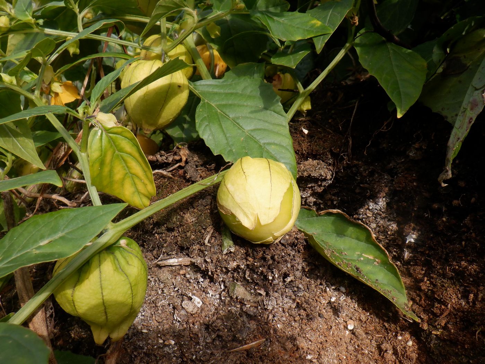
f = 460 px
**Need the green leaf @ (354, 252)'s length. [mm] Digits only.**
94

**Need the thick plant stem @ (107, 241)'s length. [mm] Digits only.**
134

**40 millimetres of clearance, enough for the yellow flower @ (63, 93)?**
Yes

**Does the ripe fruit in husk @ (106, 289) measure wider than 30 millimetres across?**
Yes

